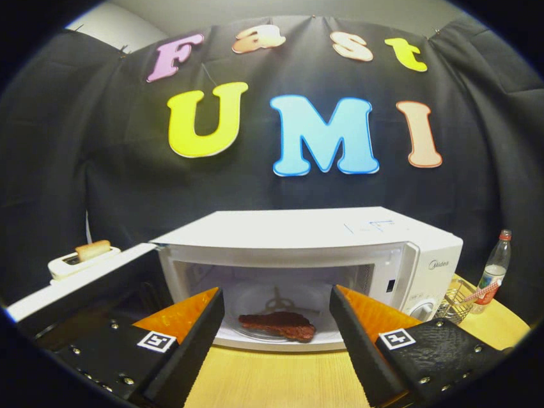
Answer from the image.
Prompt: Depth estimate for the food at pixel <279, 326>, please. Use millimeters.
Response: 288

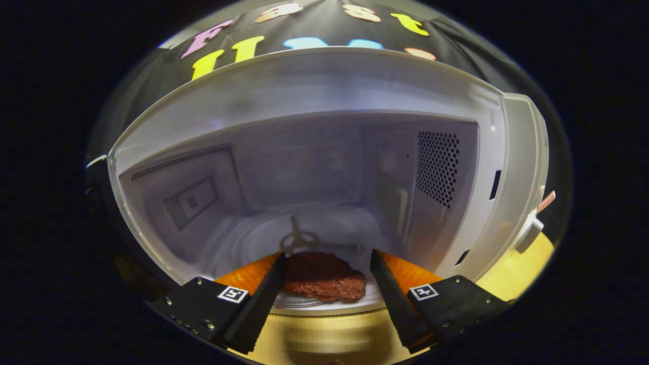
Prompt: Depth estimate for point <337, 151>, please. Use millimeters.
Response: 286

